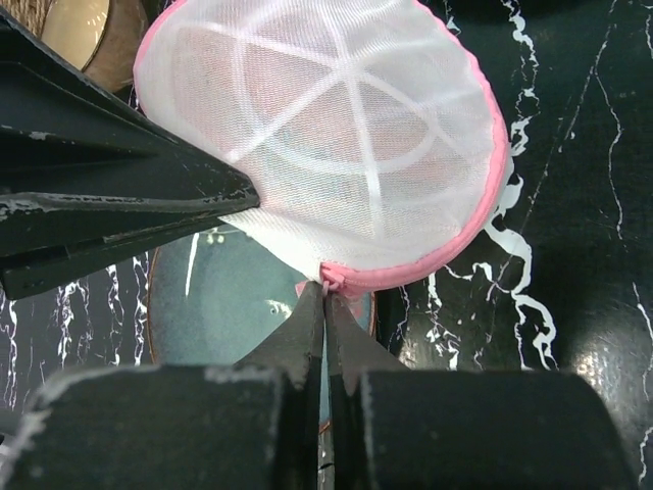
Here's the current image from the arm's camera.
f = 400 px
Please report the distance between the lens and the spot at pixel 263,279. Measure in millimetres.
Depth: 300 mm.
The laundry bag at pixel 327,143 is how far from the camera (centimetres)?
I'd say 14.7 cm.
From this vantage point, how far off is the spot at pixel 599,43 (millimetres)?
Around 211 mm.
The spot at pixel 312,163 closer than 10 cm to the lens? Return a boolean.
false
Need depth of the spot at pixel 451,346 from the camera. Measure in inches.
That's 9.2 in.
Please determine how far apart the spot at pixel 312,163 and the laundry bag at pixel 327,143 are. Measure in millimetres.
Close to 9 mm.
